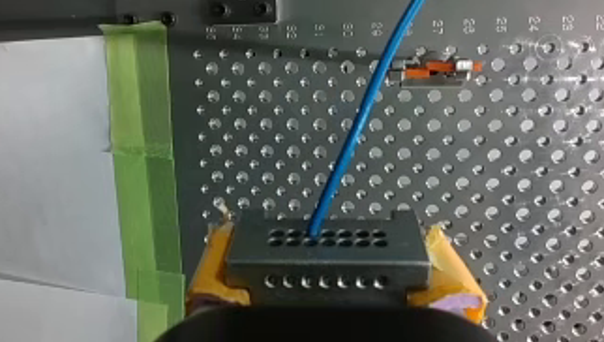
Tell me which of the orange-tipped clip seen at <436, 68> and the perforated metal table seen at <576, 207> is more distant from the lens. the perforated metal table
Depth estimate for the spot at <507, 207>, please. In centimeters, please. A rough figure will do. 38 cm
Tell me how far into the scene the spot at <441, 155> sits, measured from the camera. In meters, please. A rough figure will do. 0.39 m
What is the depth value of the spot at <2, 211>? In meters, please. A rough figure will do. 0.48 m
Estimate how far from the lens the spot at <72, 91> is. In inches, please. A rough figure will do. 17 in
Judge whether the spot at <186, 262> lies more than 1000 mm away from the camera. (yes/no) no
